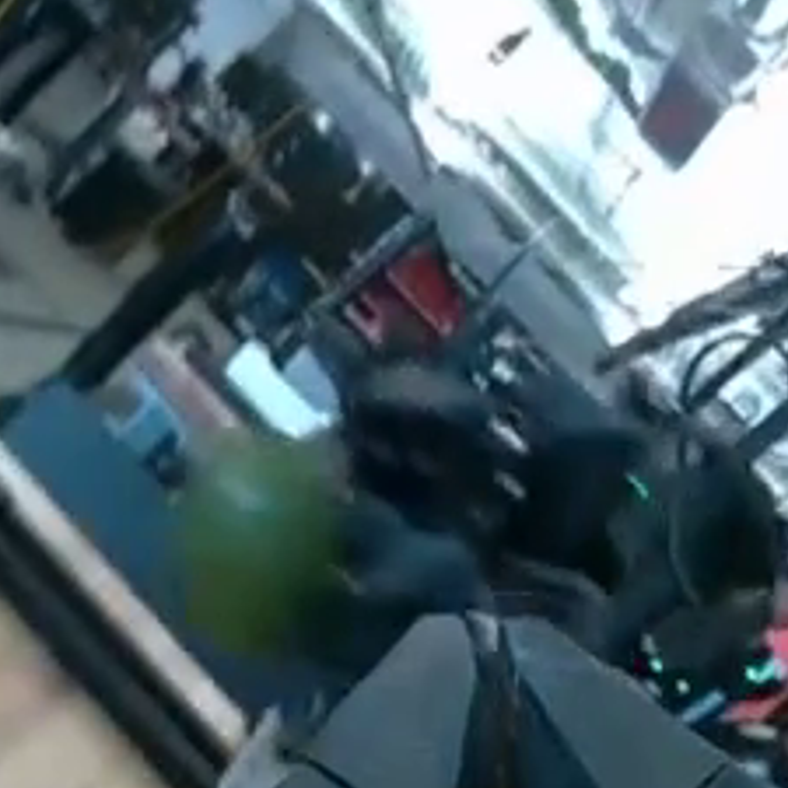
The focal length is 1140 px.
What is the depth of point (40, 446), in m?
1.76
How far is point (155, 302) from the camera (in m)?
3.53
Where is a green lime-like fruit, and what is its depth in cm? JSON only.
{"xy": [260, 502], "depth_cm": 34.6}
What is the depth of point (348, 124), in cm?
504.0
